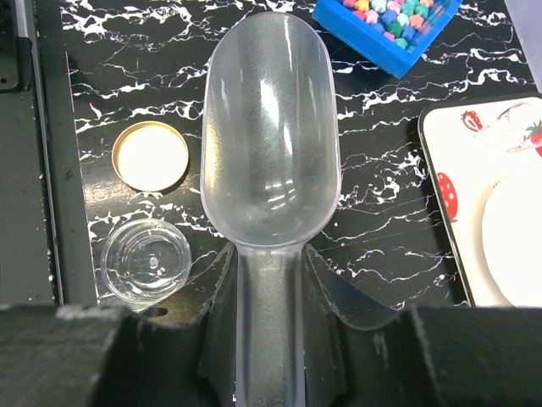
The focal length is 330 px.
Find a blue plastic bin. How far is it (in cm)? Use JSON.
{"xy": [364, 37], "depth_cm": 44.0}
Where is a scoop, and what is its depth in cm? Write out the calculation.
Pixel: (272, 163)
Edge pixels: (205, 209), (334, 209)
Apparent size = 334 - 205 = 129 px
Actual size ~ 5.1 cm
Distance = focal length * actual size / apparent size = 330 * 5.1 / 129 = 13.0 cm
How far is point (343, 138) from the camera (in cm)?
45.5
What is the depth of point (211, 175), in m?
0.14
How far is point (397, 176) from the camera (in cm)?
46.0
